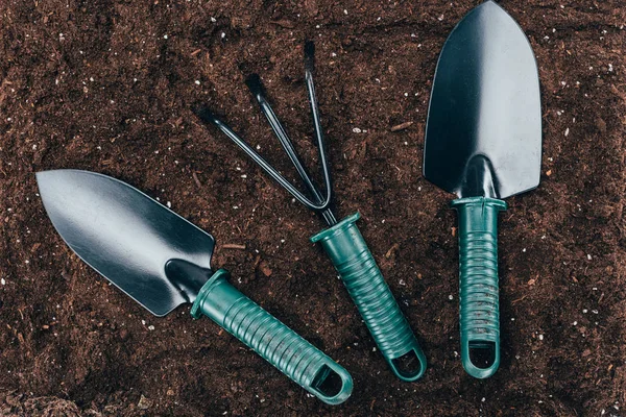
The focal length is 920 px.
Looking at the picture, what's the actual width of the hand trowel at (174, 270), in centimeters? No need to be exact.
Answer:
Roughly 6 cm
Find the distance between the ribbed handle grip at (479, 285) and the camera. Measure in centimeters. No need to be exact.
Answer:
Roughly 59 cm
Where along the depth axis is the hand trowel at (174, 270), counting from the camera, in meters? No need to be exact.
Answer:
Roughly 0.62 m
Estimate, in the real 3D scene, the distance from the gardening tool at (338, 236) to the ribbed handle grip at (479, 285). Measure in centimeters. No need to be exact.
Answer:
Roughly 10 cm
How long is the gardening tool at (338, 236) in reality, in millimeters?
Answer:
Roughly 225 mm
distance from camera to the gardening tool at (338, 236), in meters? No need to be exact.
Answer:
Roughly 0.60 m
